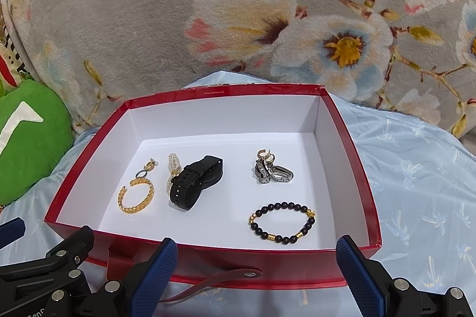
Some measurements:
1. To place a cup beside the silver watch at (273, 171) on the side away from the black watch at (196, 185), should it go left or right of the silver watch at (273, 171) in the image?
right
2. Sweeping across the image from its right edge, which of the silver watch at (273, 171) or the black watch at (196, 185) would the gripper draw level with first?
the silver watch
